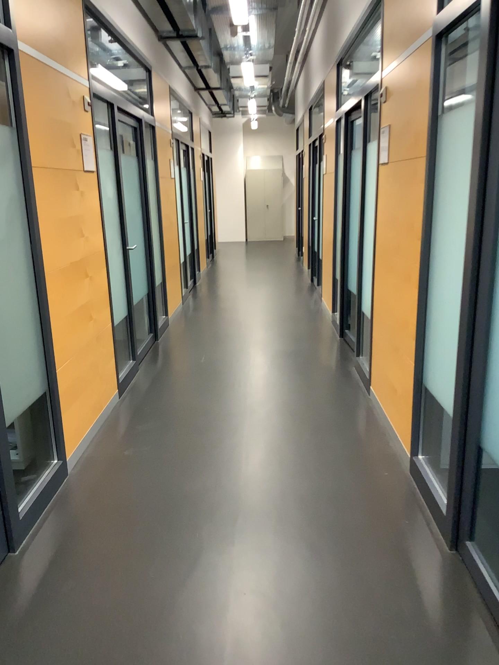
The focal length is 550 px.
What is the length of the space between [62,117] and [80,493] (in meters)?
1.93

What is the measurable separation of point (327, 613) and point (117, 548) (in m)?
0.91

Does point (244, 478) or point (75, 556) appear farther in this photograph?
point (244, 478)

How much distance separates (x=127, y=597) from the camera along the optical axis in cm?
203

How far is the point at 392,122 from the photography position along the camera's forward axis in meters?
3.10

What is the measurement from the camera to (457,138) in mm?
2070

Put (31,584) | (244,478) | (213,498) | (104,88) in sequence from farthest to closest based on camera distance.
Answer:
1. (104,88)
2. (244,478)
3. (213,498)
4. (31,584)

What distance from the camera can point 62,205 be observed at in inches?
114

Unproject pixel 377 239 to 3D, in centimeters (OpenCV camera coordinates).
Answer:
(82, -55, 351)

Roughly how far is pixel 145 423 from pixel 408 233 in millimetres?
1982

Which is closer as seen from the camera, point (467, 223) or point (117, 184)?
point (467, 223)

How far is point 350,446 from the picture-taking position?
3.15 m

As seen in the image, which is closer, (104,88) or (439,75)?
(439,75)

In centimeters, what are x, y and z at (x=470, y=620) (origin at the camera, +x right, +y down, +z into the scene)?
(76, 102, 189)

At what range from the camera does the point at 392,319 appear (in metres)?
3.25

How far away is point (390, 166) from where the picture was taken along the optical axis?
3.17 metres

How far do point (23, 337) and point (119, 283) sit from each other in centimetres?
167

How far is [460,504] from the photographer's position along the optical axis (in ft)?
7.02

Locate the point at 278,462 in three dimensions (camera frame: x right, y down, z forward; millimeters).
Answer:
(162, 747, 2996)

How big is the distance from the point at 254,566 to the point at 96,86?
9.68 feet

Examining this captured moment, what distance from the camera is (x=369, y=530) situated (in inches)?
94.2

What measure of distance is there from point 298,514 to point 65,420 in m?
1.30

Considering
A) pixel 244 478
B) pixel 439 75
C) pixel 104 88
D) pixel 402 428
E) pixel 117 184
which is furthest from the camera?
pixel 117 184
